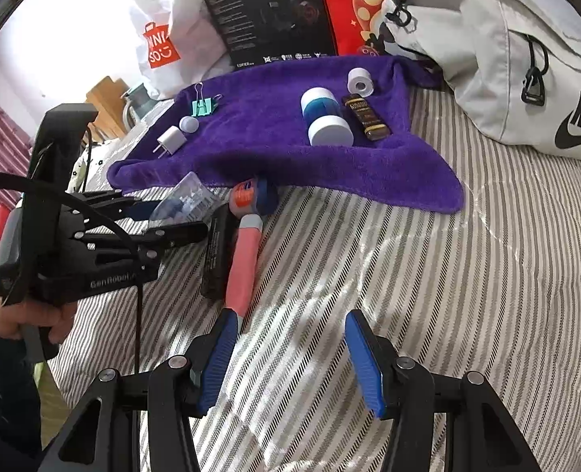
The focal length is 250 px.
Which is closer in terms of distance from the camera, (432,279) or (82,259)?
(82,259)

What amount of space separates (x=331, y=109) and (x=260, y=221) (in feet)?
0.373

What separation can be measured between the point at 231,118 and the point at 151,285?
0.735 ft

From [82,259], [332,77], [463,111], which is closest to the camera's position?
[82,259]

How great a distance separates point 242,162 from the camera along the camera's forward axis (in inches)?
7.61

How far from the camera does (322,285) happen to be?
154 millimetres

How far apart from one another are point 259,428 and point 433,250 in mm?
159

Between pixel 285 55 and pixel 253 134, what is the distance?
0.735ft

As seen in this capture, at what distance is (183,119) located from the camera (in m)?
0.294

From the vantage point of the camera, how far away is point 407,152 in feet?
0.468

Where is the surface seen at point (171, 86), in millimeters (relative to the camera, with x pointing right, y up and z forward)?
(-249, 320, 413)

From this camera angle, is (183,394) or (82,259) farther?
(82,259)

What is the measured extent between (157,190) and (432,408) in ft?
1.029

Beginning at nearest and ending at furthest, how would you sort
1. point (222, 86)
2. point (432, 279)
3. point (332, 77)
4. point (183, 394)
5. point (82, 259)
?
1. point (183, 394)
2. point (82, 259)
3. point (432, 279)
4. point (332, 77)
5. point (222, 86)

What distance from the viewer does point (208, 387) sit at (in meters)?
0.068

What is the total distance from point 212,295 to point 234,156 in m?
0.110

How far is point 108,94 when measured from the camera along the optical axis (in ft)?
2.090

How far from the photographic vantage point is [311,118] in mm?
198

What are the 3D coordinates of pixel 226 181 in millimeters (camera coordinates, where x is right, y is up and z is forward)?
(-58, 50, 219)

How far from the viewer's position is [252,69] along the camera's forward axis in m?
0.307

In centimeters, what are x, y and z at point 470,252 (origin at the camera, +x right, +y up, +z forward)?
(12.2, -0.9, 13.6)

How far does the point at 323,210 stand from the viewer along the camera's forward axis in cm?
18.4

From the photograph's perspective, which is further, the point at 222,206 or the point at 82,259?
the point at 222,206
